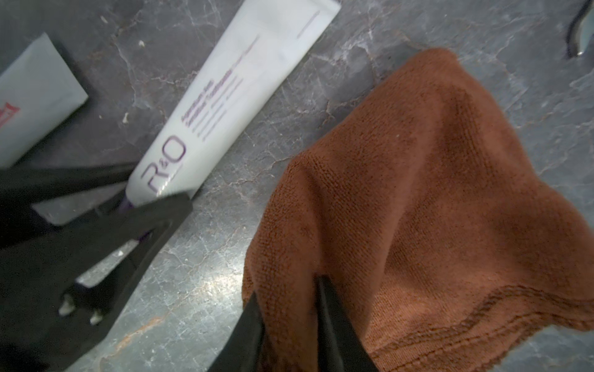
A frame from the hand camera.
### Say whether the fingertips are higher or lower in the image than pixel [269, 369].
Higher.

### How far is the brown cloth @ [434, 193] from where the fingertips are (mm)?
90 millimeters.

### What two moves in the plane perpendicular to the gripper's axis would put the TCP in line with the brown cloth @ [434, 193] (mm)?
Right 75 millimeters and up 33 millimeters.

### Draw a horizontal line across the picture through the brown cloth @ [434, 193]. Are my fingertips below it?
Yes.

